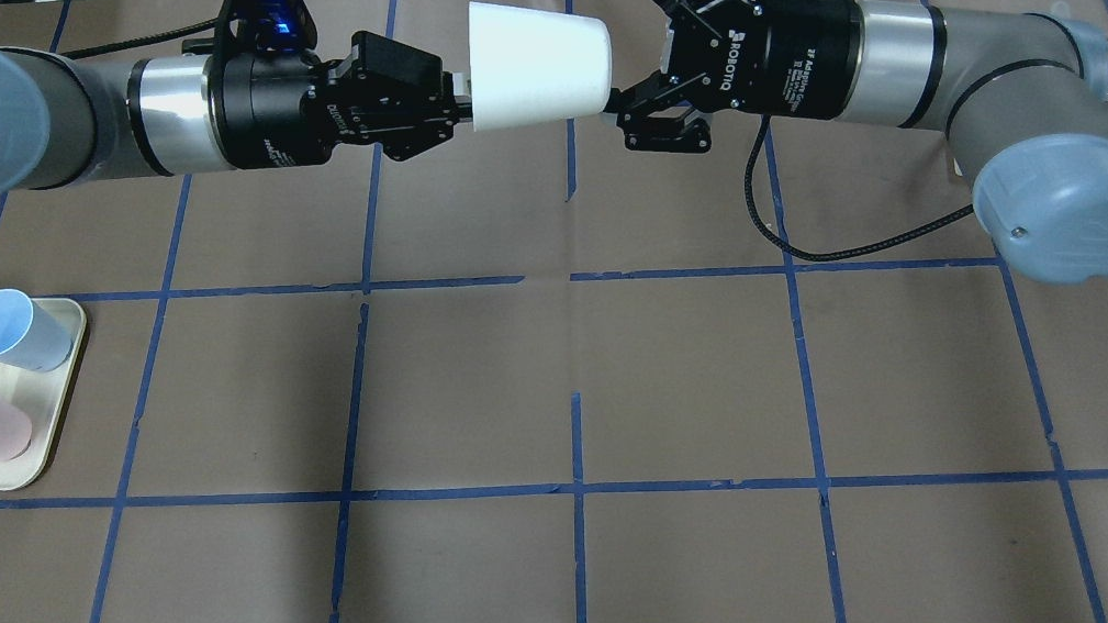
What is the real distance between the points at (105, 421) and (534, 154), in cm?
57.4
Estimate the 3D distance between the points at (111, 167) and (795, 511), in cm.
66.3
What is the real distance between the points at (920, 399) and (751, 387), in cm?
17.4
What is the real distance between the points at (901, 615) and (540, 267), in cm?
50.8
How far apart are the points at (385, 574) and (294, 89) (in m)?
0.501
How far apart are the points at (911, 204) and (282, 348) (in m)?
0.746
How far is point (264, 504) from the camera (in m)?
0.795
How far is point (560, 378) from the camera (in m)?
0.833
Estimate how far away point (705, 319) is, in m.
0.855
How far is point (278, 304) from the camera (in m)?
0.895
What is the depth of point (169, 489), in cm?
80.4
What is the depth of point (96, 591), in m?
0.770
